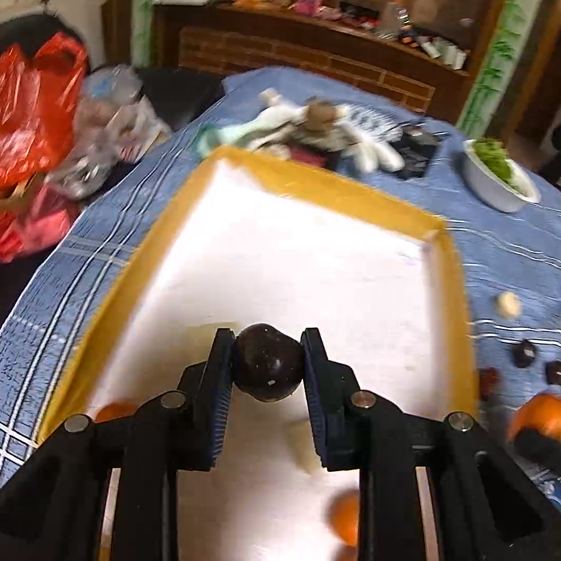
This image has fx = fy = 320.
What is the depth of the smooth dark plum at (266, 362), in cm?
11.3
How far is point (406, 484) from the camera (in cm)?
4.7
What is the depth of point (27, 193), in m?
0.517
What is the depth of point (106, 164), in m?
0.668
